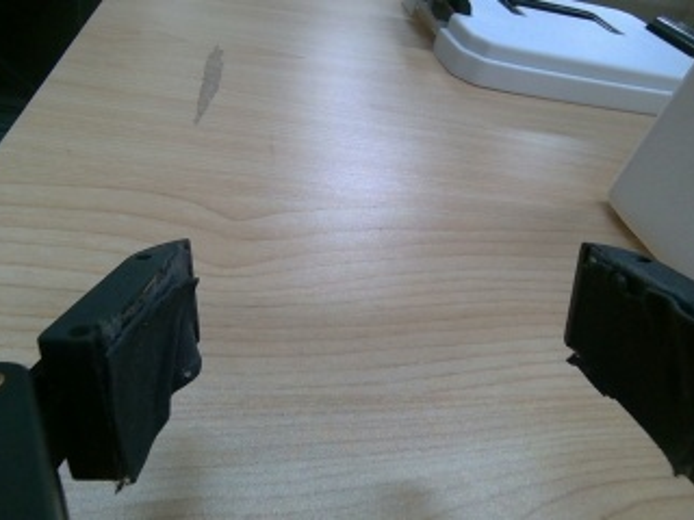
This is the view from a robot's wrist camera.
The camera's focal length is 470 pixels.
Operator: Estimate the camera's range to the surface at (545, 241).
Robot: Maybe 230 mm.
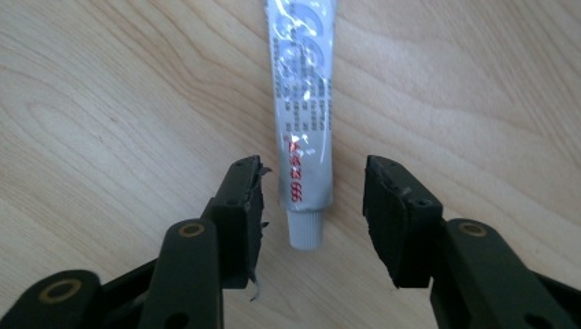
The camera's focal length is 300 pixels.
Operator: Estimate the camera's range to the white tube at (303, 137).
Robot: Maybe 105 mm.
